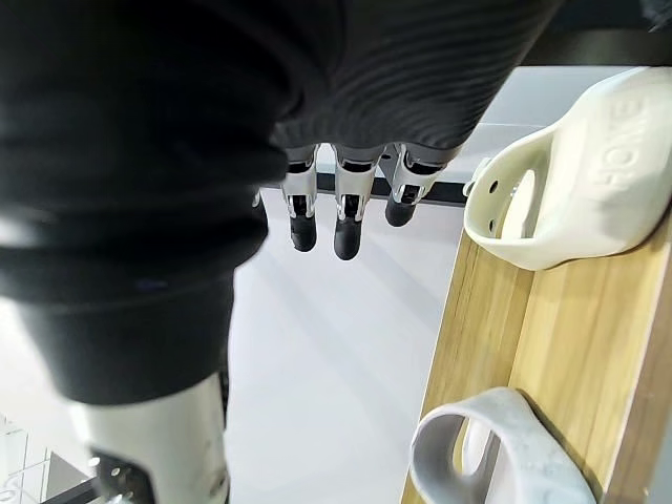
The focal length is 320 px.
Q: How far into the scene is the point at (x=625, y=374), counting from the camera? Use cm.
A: around 15.2 cm
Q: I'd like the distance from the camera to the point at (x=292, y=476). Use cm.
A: around 47.2 cm
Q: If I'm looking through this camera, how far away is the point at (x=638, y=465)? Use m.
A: around 0.144 m
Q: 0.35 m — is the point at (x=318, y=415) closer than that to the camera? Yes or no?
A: no
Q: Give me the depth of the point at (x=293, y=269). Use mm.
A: around 491 mm
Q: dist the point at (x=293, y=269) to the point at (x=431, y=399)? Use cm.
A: around 26.0 cm
